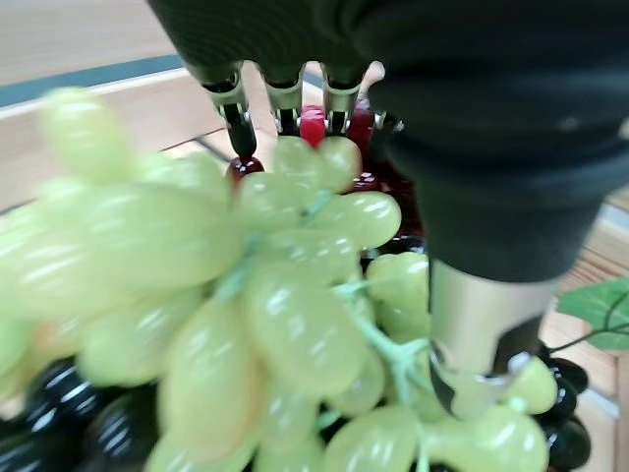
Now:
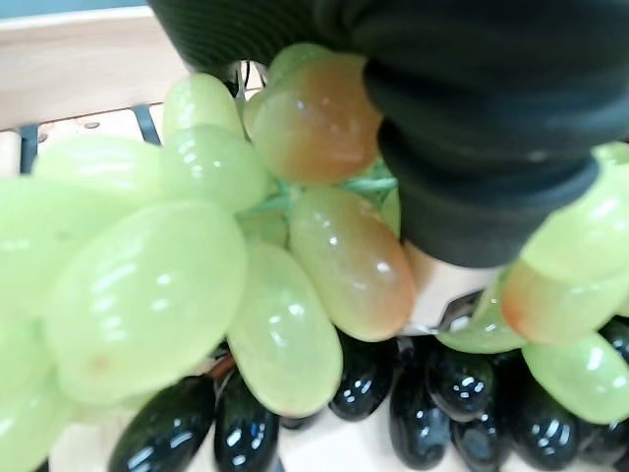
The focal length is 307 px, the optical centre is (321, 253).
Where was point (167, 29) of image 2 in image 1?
on the gripper
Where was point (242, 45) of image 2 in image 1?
on the gripper
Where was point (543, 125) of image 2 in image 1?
on the gripper
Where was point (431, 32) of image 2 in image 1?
on the gripper
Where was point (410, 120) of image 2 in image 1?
on the gripper
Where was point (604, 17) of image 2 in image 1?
on the gripper
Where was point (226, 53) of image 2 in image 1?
on the gripper
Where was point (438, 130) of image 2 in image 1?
on the gripper
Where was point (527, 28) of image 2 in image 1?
on the gripper
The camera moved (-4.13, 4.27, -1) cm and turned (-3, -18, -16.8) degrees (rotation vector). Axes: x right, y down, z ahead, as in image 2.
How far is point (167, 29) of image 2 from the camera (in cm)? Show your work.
Same point in image 1: it moves with the camera, so can't triangulate
Depth by eye ≈ 7.8 cm
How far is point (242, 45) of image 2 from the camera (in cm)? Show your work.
Same point in image 1: it moves with the camera, so can't triangulate
Depth by eye ≈ 7.6 cm
